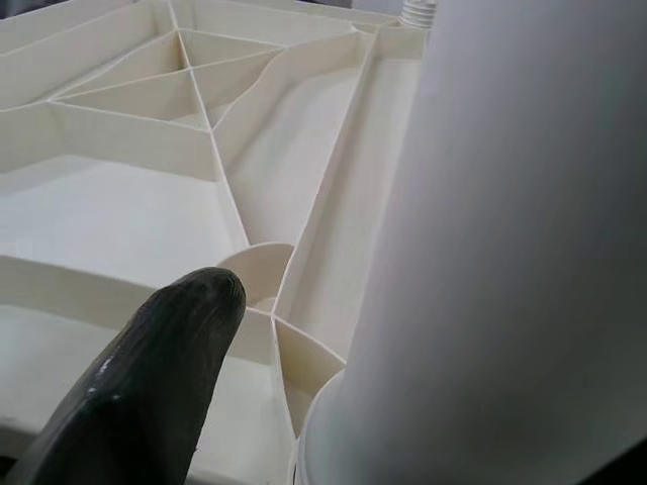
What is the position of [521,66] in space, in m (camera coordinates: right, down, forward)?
(0.020, -0.018, 0.042)

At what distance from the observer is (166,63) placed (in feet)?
1.14

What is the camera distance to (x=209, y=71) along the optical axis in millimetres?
310

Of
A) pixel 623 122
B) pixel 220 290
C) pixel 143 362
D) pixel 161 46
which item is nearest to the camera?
pixel 623 122

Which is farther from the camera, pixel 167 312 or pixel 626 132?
pixel 167 312

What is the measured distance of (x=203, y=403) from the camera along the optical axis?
0.232 feet

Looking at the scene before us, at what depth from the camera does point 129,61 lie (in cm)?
30.5

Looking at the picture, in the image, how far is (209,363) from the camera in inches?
2.93

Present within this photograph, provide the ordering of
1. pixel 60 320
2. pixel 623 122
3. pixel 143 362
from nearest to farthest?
1. pixel 623 122
2. pixel 143 362
3. pixel 60 320

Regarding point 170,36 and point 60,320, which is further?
point 170,36

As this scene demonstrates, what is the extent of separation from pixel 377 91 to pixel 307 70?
0.226 ft

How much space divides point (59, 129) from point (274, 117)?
142mm

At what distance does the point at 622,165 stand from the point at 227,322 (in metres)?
0.07

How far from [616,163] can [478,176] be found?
0.01 meters

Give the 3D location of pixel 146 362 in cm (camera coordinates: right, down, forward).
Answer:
(-2.6, 1.8, 6.1)

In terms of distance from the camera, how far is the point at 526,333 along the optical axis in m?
0.05

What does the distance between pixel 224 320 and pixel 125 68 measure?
28.6cm

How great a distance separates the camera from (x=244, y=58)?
0.33 m

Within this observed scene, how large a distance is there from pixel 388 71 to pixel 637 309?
393 mm

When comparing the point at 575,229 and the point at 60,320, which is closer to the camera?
the point at 575,229

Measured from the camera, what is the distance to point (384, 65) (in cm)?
41.3

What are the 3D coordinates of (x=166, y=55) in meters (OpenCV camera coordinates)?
(-0.134, -0.157, 0.349)

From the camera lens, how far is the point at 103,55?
351mm
